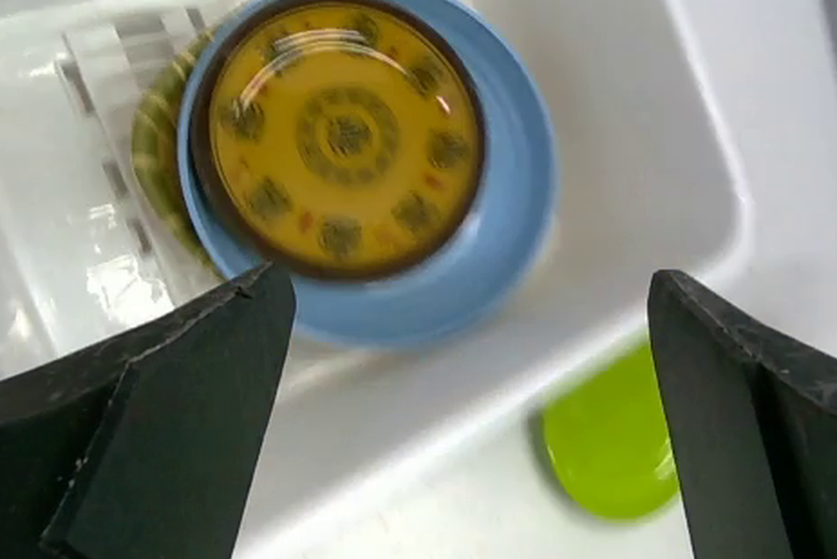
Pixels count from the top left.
Question: Is the gold plate at (344, 138) left or right of the gripper, and by how much? A rough figure will do. Spell it out.
Answer: Left seven centimetres.

Question: How far must the jaws travel forward to reach the level of the gold plate at (344, 138)? A rough figure will do. Spell it out.
Answer: Eighteen centimetres.

Question: am i left of the blue plate at (510, 207)
Answer: Yes.

Question: Given the gripper's current pointing direction, how far ahead of the fingertips is the blue plate at (510, 207)? A rough figure will do. Spell it out.
Answer: Seventeen centimetres.

